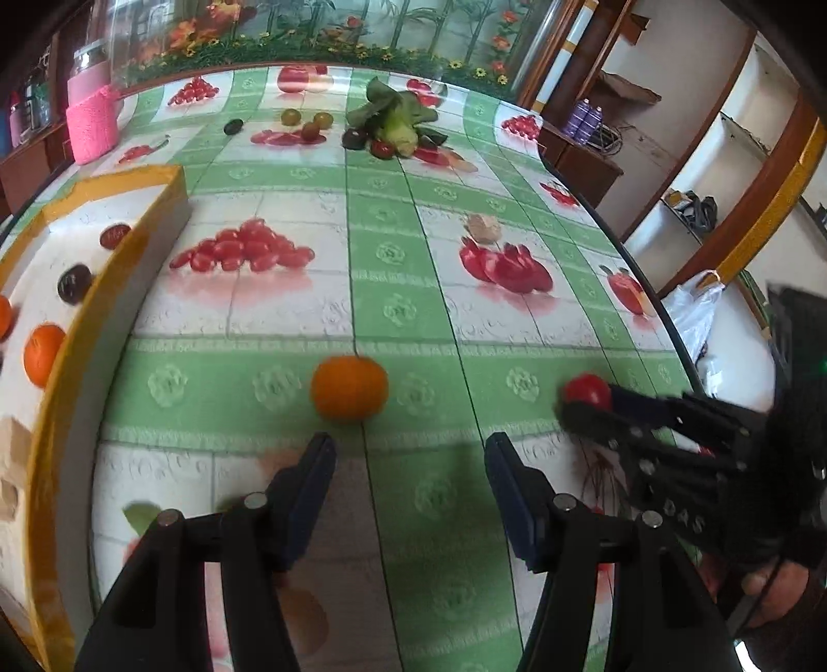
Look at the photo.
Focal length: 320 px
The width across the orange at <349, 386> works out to 32 mm.
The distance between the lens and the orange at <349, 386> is 117 mm.
